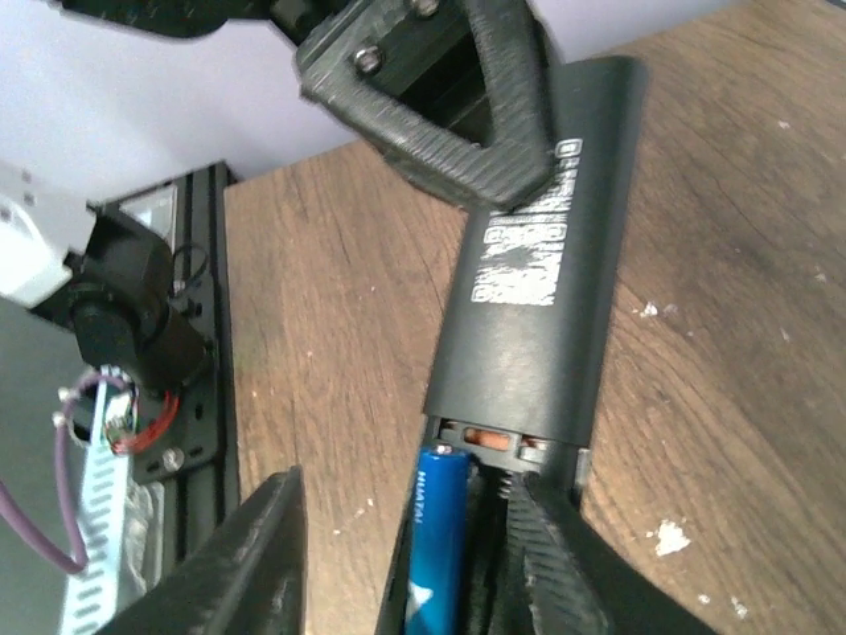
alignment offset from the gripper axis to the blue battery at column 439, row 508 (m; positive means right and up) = (0.002, -0.003)
